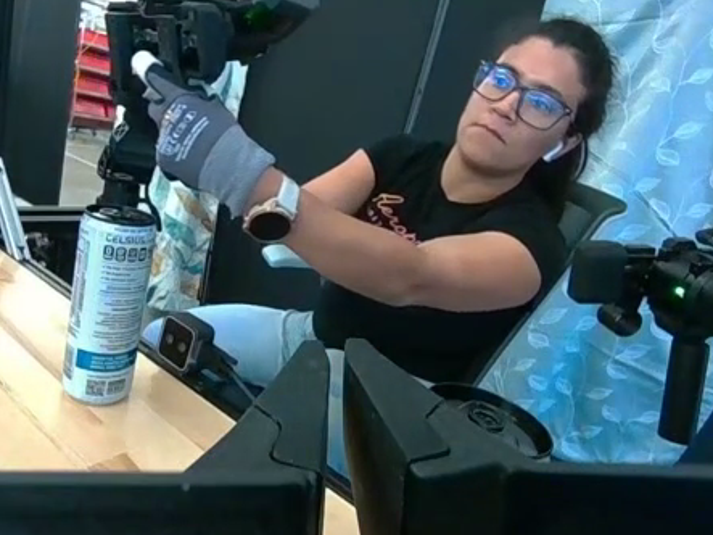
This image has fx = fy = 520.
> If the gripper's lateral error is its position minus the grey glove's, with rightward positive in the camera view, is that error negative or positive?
Positive.
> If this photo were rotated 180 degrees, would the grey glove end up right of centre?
Yes.
